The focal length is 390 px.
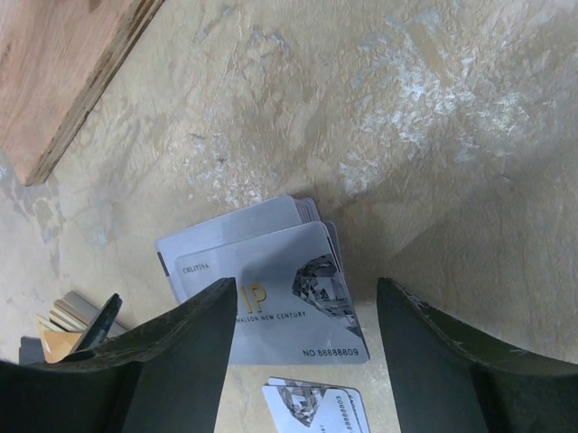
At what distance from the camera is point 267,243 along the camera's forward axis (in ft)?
0.482

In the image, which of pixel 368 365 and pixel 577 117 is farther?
pixel 368 365

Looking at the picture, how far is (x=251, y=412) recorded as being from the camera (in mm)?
221

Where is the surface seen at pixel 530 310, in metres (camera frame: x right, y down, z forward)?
(0.078, 0.031, 0.121)

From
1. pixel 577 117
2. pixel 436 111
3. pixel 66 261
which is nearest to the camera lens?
pixel 577 117

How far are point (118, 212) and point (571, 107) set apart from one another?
230 millimetres

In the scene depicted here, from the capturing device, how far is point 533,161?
111 millimetres

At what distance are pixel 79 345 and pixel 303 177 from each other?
104 mm

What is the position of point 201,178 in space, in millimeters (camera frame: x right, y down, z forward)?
(-42, -19, 193)

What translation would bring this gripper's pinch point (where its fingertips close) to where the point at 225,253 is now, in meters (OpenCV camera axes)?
(-0.032, -0.013, 0.012)

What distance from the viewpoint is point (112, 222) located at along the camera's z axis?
0.822 feet

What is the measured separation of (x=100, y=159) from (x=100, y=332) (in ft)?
0.415

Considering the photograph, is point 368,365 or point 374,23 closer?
point 374,23

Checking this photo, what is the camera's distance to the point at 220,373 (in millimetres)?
121

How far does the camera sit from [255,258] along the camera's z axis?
152 mm

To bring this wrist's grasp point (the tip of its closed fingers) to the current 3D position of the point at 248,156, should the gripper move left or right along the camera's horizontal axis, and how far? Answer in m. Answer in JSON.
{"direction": "left", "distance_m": 0.024}

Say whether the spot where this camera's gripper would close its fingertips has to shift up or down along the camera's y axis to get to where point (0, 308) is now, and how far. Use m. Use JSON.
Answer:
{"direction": "down", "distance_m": 0.067}

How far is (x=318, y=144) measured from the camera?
151 mm

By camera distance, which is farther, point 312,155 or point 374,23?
point 312,155

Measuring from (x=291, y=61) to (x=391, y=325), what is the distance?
10.2 cm

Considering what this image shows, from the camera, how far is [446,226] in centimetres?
13.1

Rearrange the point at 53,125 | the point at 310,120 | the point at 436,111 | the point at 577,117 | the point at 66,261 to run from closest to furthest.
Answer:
the point at 577,117
the point at 436,111
the point at 310,120
the point at 53,125
the point at 66,261

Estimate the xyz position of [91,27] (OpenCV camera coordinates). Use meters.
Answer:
(-0.094, -0.090, 0.192)

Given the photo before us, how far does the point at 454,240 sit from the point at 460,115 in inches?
1.62

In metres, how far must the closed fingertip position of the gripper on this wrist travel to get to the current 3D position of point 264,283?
0.017

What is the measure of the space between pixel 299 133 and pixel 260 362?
0.096 meters

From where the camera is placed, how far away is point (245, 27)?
15.7cm
